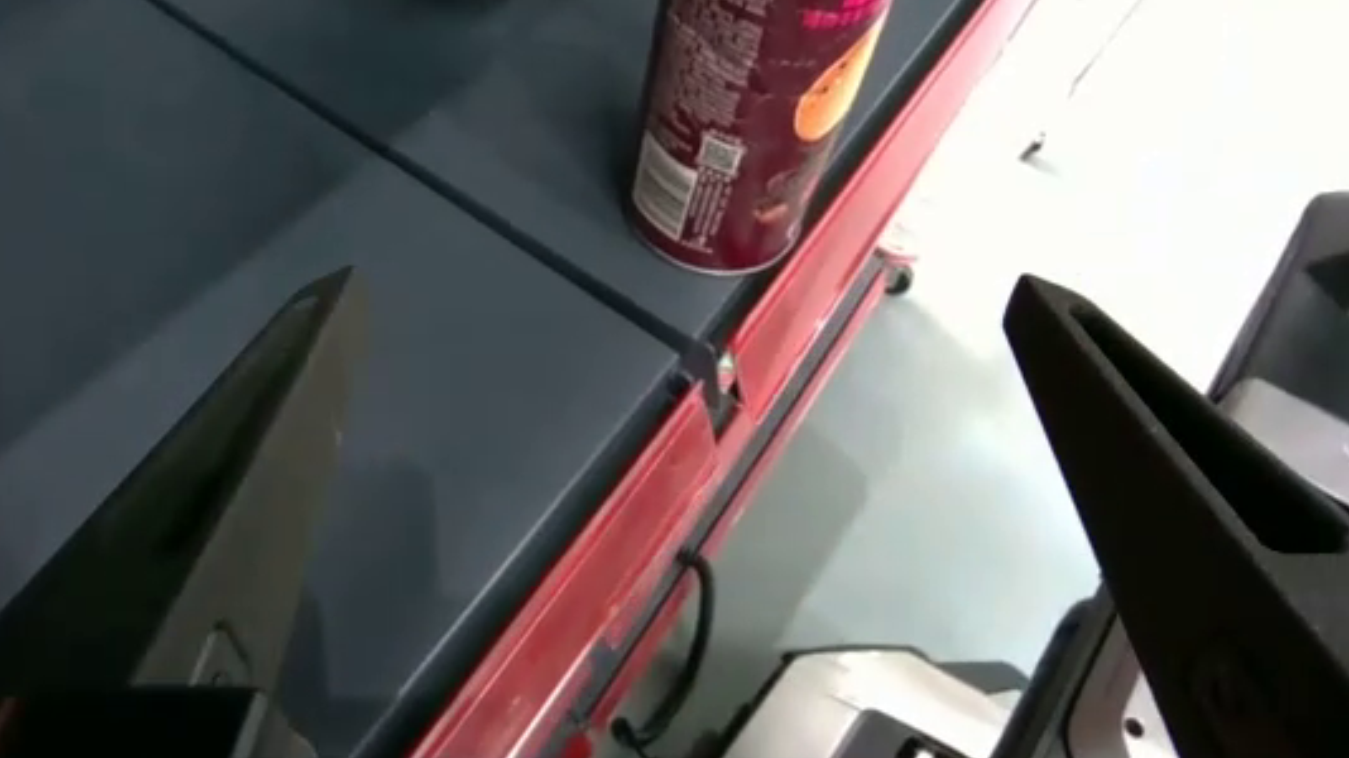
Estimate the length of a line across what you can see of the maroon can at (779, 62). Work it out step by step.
Actual size ~ 5.8 cm
Endpoints: (658, 38), (861, 79)
Apparent size = sqrt((861 - 658)**2 + (79 - 38)**2) = 207 px
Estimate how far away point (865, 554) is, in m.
1.218
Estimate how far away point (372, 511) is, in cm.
23.6
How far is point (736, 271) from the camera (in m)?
0.295
